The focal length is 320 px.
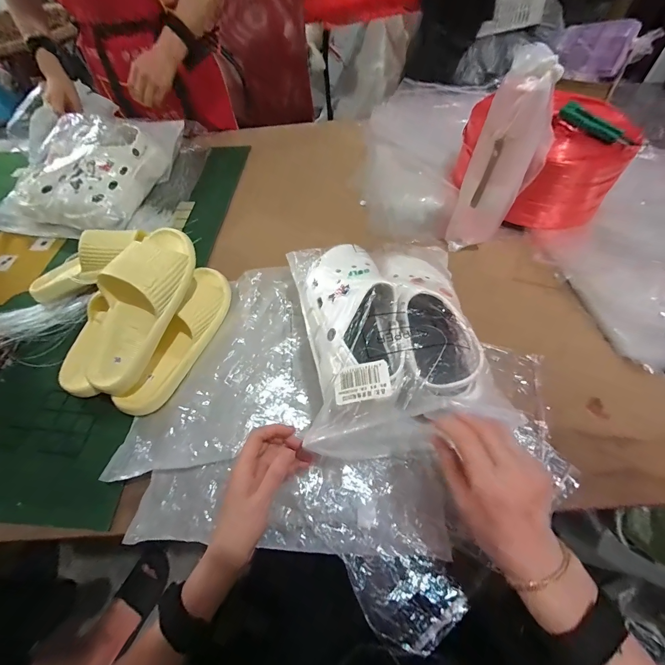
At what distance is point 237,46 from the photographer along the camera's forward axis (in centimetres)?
126.0

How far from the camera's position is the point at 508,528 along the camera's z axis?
24.6 cm

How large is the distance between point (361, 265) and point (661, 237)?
48.4 cm

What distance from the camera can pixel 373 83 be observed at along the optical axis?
1.760 metres

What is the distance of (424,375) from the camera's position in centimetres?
32.1

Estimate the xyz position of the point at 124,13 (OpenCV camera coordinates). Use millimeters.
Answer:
(-463, -709, 715)

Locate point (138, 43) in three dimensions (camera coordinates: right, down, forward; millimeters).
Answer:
(-439, -653, 726)

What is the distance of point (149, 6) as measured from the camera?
730 mm

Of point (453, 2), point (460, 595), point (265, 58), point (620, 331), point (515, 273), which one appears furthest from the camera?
point (265, 58)

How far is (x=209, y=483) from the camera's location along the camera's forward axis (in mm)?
410

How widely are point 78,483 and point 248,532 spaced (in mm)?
309

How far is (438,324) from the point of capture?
0.360 metres

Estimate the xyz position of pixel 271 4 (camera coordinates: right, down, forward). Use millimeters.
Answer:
(-212, -1147, 1123)

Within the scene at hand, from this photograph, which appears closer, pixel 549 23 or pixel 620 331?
pixel 620 331

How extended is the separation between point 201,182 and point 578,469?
2.838 feet

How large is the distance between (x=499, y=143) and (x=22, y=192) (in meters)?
0.887

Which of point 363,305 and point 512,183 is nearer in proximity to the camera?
point 363,305

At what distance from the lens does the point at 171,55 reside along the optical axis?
67.2cm

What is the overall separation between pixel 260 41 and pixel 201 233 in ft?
3.521

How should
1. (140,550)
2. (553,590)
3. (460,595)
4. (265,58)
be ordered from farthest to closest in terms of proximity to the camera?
(265,58), (140,550), (460,595), (553,590)

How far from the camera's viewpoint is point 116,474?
0.399m

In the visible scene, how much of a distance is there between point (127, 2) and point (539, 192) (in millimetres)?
951

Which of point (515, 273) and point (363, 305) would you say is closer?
point (363, 305)
